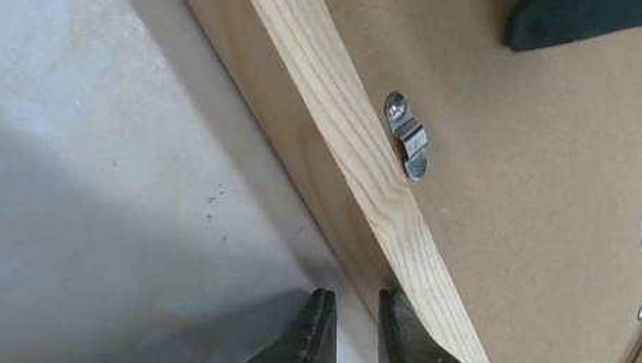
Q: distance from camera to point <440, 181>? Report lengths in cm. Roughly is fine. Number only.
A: 17
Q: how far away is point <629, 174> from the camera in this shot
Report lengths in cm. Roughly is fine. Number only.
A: 24
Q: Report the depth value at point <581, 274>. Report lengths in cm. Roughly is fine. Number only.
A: 23
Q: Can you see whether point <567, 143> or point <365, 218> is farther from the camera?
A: point <567, 143>
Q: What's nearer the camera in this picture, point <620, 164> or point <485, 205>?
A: point <485, 205>
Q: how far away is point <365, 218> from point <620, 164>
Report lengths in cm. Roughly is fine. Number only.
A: 15
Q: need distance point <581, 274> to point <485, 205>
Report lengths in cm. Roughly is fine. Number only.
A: 7
